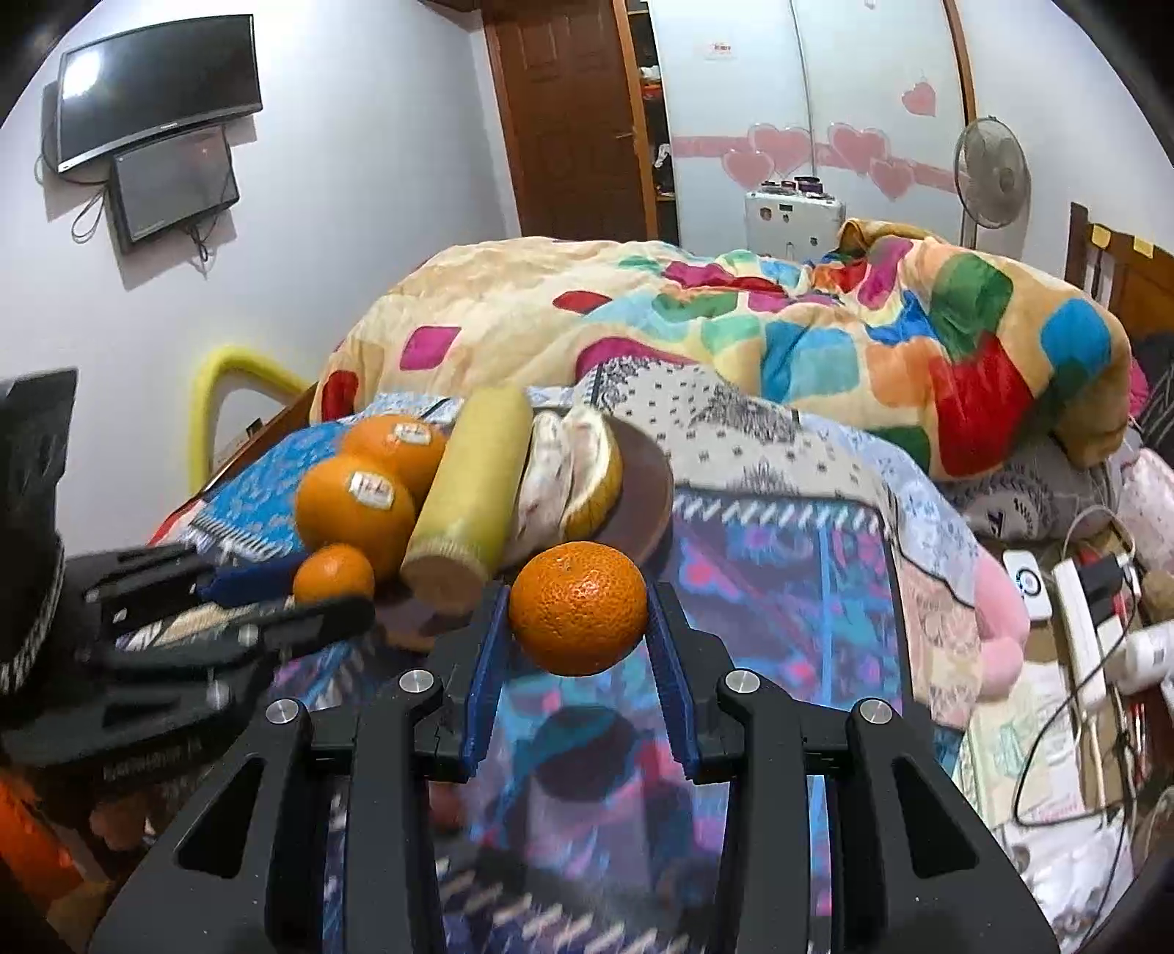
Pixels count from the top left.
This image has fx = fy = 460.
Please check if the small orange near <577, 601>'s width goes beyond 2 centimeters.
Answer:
yep
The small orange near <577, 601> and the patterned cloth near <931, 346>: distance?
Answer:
roughly 55.3 centimeters
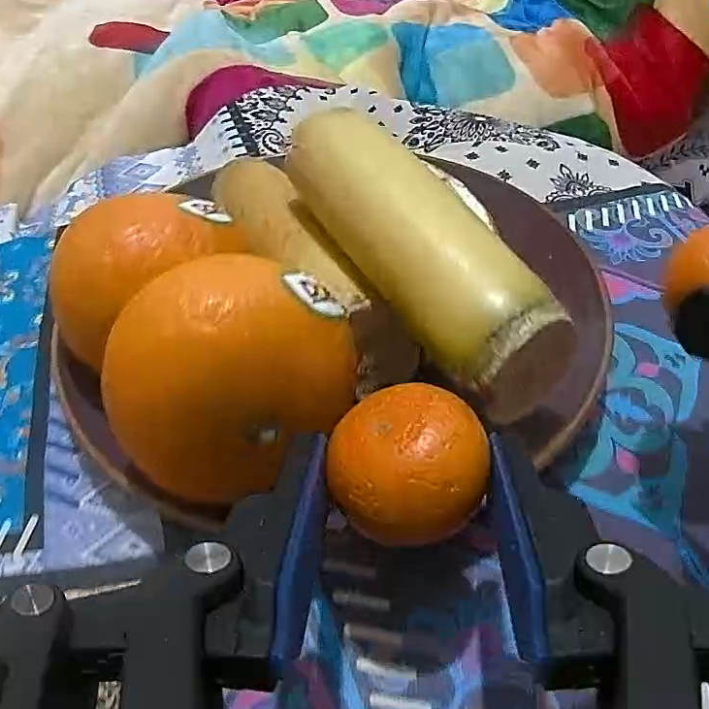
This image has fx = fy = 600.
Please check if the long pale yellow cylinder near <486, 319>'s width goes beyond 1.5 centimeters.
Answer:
yep
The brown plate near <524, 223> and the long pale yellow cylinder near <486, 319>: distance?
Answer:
roughly 11.1 centimeters
